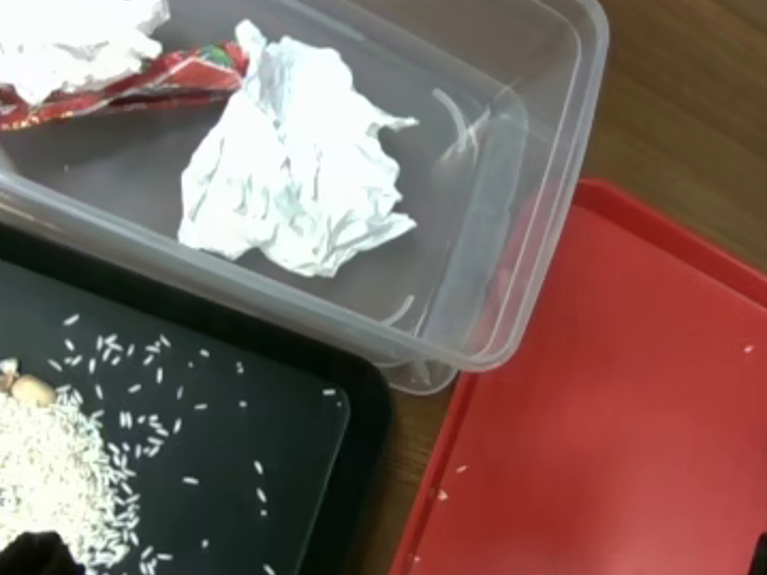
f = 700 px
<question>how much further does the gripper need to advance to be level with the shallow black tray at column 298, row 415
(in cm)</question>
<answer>About 22.1 centimeters along the axis.</answer>
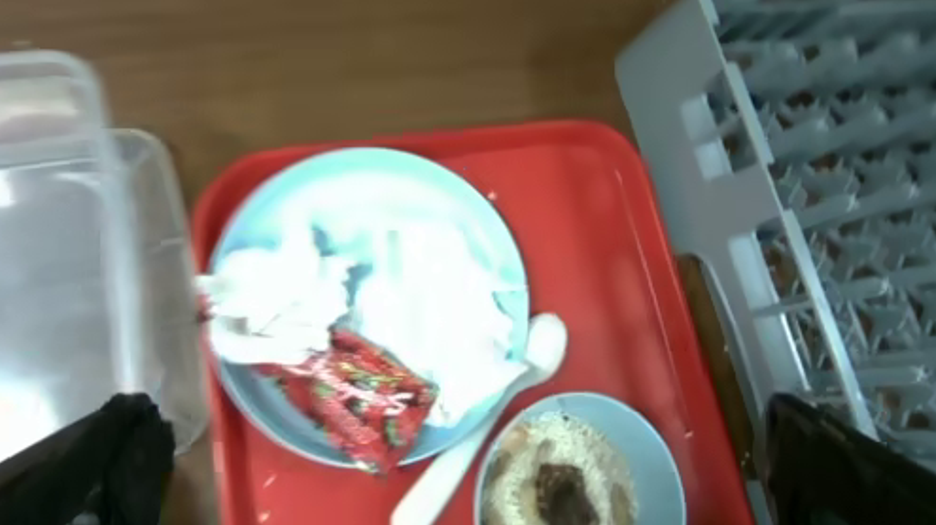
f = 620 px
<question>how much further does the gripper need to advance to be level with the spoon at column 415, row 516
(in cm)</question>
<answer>About 16.0 centimeters along the axis.</answer>
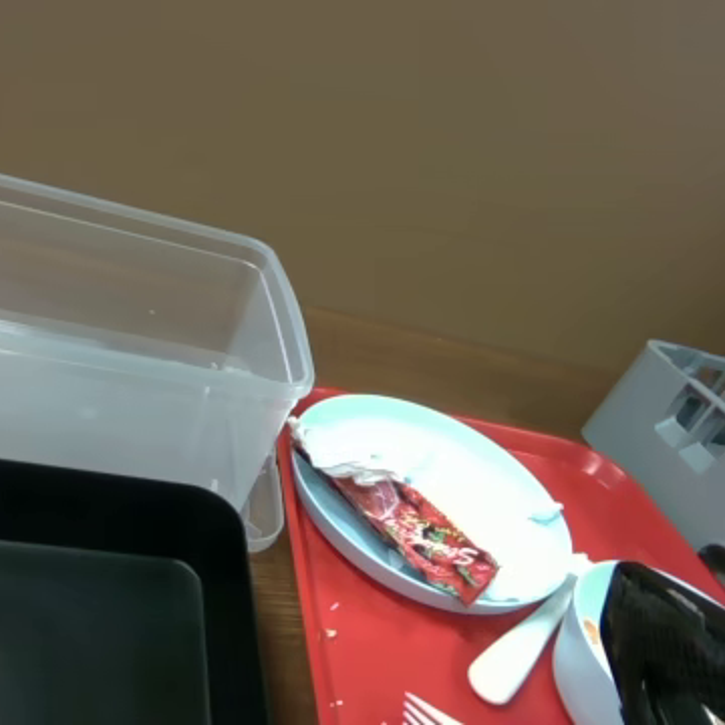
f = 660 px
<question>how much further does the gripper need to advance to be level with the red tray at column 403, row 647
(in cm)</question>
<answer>About 15.4 centimeters along the axis.</answer>
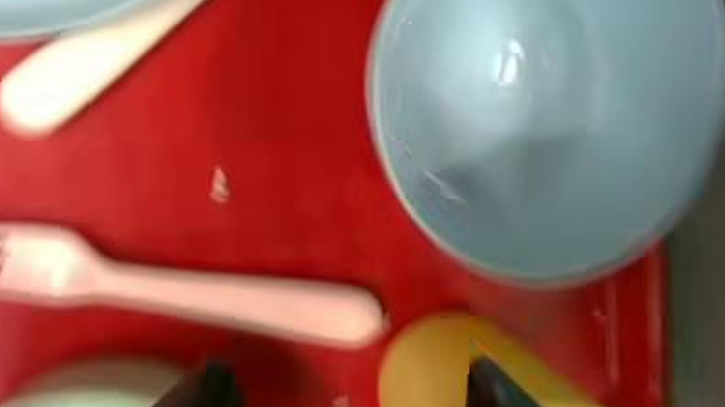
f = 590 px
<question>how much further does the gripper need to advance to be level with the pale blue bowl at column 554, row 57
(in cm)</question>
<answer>About 14.7 centimeters along the axis.</answer>
